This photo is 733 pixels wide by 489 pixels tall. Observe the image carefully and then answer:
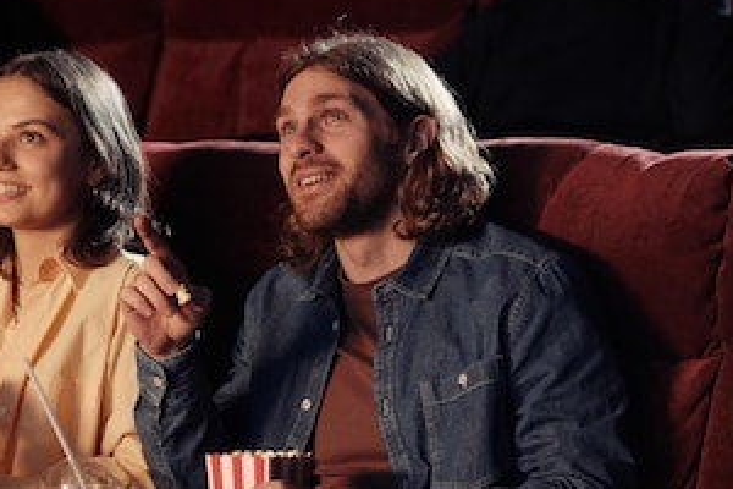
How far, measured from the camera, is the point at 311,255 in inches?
107

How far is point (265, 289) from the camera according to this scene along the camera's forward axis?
9.00 ft

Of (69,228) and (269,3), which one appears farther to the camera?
(269,3)

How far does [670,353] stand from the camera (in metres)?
2.60

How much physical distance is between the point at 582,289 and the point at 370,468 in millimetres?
298

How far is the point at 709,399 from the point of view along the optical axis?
2.57 meters

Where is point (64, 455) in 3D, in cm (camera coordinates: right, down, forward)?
(-35, 25, 277)

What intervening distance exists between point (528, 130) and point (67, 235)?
0.99 metres

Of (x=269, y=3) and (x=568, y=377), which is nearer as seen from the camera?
(x=568, y=377)

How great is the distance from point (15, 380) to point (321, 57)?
1.75ft

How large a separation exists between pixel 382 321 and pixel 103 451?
0.39m

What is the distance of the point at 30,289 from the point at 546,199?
0.63 meters

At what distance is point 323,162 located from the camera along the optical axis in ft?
8.56

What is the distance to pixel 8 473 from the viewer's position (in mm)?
2775

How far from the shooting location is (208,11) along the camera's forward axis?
13.9 ft

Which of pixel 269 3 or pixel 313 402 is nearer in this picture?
pixel 313 402

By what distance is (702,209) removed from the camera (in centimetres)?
258

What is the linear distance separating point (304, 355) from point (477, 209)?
252 mm

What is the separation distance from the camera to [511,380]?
8.23 ft

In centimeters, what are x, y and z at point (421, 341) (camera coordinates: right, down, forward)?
(6, 10, 256)

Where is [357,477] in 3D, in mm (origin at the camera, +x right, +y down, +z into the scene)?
(-9, 251, 2578)
